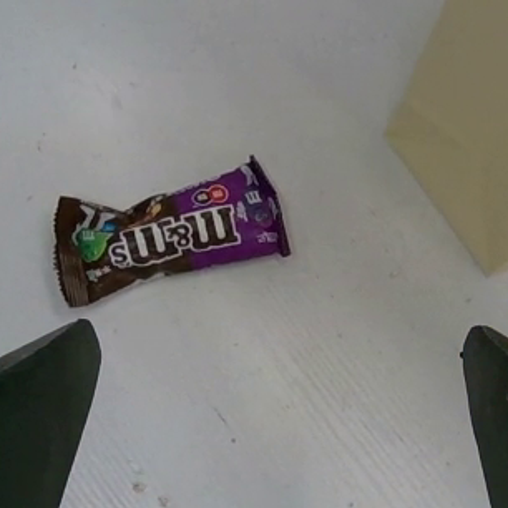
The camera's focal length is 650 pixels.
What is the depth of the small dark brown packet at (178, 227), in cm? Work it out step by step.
Physical size ≈ 12.6 cm
Edges: (54, 255), (278, 206)
Size in the image = √((278 − 54)² + (255 − 206)²) = 229 px
Distance from the camera = focal length × physical size ÷ size in the image = 650 × 12.6 ÷ 229 = 35.8 cm
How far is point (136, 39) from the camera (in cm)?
41.2
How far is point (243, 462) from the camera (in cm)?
35.3
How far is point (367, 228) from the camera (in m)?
0.392
